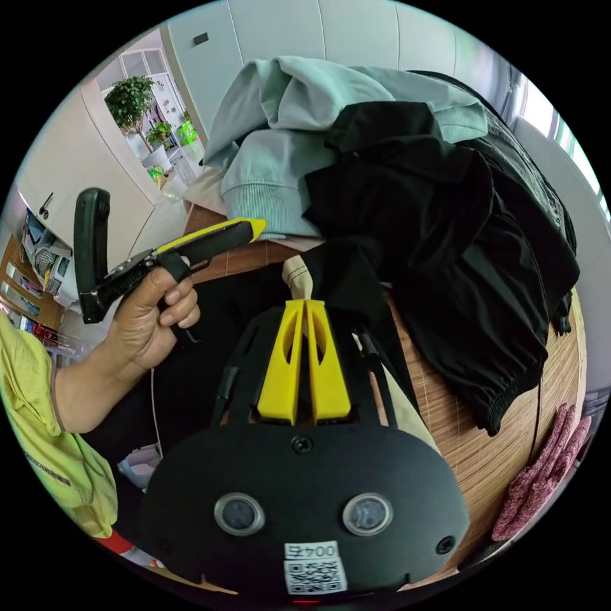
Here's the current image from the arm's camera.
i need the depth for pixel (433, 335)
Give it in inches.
9.0 inches from the camera.
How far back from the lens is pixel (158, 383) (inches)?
It's roughly 8.3 inches from the lens.
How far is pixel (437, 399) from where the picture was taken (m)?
The camera is 0.208 metres from pixel (437, 399).
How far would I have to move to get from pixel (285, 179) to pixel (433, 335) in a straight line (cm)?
The distance is about 31.3 centimetres.
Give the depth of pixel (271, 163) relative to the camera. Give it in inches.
The camera is 7.5 inches from pixel (271, 163).
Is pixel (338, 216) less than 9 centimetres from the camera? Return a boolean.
false
